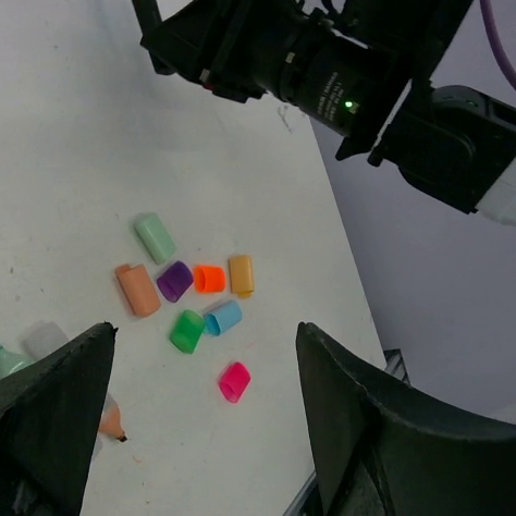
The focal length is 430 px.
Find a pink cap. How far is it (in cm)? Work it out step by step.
Location: (233, 380)
Edge pixels: (224, 396), (244, 365)
Span in pixels = sqrt((244 - 224)^2 + (396 - 365)^2) = 37 px
Real span ≈ 3.6 cm
Distance = focal length * real span / span in pixels = 430 * 3.6 / 37 = 41.8 cm
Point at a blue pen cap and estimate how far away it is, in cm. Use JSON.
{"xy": [225, 315], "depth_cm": 41.1}
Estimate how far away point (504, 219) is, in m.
0.276
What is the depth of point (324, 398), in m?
0.110
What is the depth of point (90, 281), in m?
0.325
